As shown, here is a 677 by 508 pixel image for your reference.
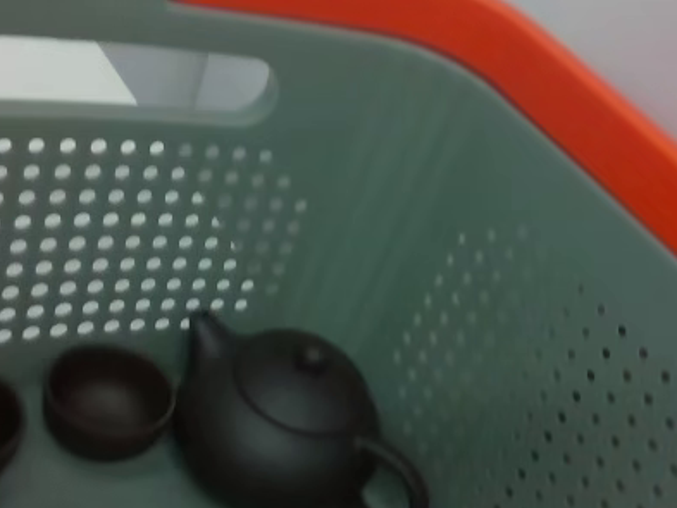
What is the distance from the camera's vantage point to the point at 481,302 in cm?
38.5

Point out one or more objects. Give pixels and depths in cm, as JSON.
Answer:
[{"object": "black teapot", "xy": [297, 433], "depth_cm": 38.1}]

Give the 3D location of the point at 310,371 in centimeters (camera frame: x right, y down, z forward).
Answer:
(-1.0, 4.4, 39.3)

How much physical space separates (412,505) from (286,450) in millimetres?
57

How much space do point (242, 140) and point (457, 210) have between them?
0.086 meters

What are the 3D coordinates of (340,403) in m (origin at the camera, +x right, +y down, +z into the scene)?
(0.001, 0.057, 0.394)

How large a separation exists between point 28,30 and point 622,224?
18.9 cm

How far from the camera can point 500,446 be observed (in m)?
0.380

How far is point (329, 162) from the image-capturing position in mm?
390

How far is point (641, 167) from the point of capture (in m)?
0.327

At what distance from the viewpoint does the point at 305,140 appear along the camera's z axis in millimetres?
378

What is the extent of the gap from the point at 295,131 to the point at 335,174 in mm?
29

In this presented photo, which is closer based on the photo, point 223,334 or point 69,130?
point 69,130

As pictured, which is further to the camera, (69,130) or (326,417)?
(326,417)

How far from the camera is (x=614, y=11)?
409 millimetres

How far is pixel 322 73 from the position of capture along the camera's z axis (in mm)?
360

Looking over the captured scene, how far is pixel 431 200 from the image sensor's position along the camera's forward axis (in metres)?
0.400
